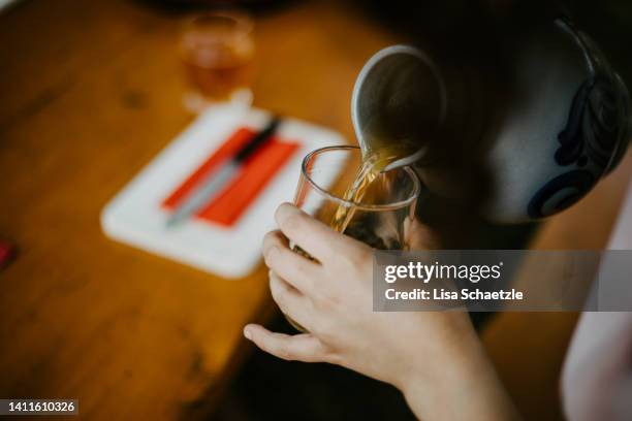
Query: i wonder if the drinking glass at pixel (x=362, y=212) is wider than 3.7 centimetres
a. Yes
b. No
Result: a. Yes
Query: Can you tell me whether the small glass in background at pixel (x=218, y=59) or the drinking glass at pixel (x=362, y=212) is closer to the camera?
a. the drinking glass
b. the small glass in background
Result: a. the drinking glass
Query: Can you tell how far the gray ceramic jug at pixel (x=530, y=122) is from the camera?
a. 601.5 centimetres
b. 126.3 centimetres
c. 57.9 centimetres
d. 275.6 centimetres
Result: c. 57.9 centimetres
